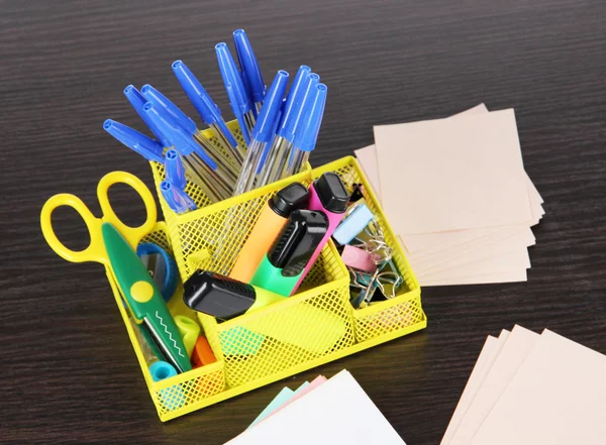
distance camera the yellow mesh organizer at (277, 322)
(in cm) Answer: 91.5 cm
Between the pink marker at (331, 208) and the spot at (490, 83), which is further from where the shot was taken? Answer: The spot at (490, 83)
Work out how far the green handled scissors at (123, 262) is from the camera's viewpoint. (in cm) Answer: 93.7 cm
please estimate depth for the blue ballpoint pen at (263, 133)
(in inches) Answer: 36.1 in
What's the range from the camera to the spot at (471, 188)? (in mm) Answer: 1038 mm
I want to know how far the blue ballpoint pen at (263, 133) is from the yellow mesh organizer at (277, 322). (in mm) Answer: 125 mm
